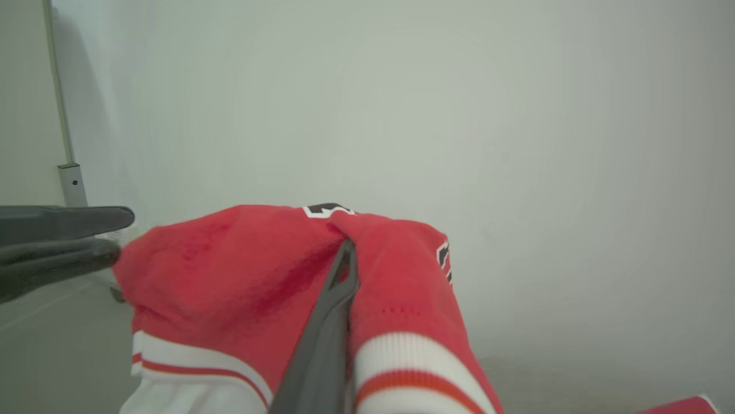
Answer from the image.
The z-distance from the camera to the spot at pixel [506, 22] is 395 mm.
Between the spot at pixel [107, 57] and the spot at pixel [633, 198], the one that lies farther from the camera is the spot at pixel [107, 57].
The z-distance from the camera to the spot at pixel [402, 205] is 533 mm.
